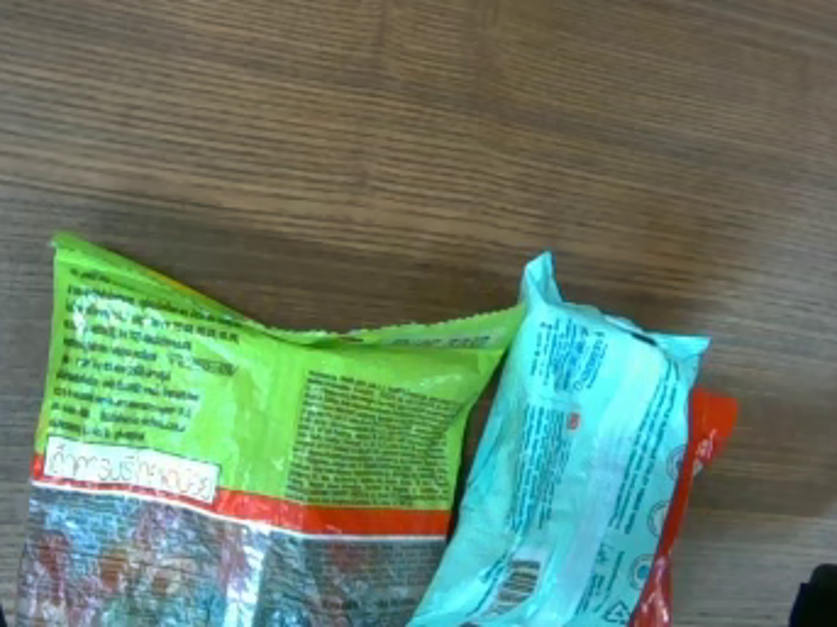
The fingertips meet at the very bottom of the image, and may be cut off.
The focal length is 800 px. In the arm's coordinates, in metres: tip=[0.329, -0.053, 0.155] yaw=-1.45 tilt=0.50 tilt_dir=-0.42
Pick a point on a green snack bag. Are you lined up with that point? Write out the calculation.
Green snack bag: pixel (245, 464)
Where the gripper would land: (272, 430)
Gap right in the picture ~ -0.007 m
Gap up in the picture ~ -0.010 m
Picture right, in the arm's axes = (cos(yaw), sin(yaw)) = (cos(-1.45), sin(-1.45)) = (0.121, -0.993)
Picture up, in the arm's axes = (-sin(yaw), cos(yaw)) = (0.993, 0.121)
Move = gap right * picture right + gap up * picture up = -0.007 * (0.121, -0.993) + (-0.010) * (0.993, 0.121) = (-0.011, 0.006) m
Goal = tip + move = (0.329, -0.053) + (-0.011, 0.006) = (0.318, -0.047) m
Distance to move = sqrt((-0.011)**2 + 0.006**2) = 0.013 m
Lined up (within 0.02 m)? 0.013 < 0.02, so yes
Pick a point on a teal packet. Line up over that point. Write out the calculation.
Teal packet: pixel (572, 484)
Where the gripper would land: (272, 430)
Gap right in the picture ~ 0.093 m
Gap up in the picture ~ -0.019 m
Picture right, in the arm's axes = (cos(yaw), sin(yaw)) = (cos(-1.45), sin(-1.45)) = (0.121, -0.993)
Picture up, in the arm's axes = (-sin(yaw), cos(yaw)) = (0.993, 0.121)
Move = gap right * picture right + gap up * picture up = 0.093 * (0.121, -0.993) + (-0.019) * (0.993, 0.121) = (-0.008, -0.095) m
Goal = tip + move = (0.329, -0.053) + (-0.008, -0.095) = (0.321, -0.148) m
Distance to move = sqrt((-0.008)**2 + (-0.095)**2) = 0.095 m
Lined up before the move (within 0.02 m)? 0.095 >= 0.02, so no
